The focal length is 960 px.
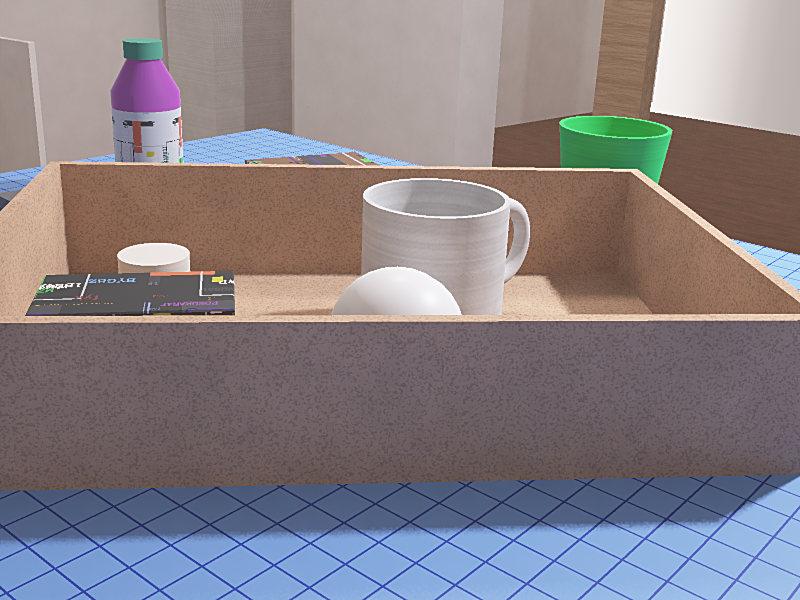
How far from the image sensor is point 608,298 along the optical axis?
0.618 meters

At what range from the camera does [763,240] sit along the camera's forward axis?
3163 mm

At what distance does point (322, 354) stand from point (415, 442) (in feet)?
0.187

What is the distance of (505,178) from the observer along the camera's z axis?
0.630 m

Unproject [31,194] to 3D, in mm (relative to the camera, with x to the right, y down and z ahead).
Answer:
(-205, -59, 536)

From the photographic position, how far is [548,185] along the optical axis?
635 mm

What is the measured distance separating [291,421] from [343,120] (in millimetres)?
2364

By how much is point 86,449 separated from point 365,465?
11.5 cm

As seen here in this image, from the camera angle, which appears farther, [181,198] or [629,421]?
[181,198]

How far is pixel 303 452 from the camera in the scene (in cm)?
40.2

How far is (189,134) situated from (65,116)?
0.413 m

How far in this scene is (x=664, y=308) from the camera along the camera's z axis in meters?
0.578

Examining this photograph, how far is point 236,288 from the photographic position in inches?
24.03

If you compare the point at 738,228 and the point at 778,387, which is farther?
the point at 738,228

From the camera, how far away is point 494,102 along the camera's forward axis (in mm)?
2540

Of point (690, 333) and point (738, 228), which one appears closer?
point (690, 333)

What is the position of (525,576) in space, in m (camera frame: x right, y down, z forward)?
(0.046, 0.102, 0.356)

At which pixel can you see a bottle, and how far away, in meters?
(146,107), 0.754 meters
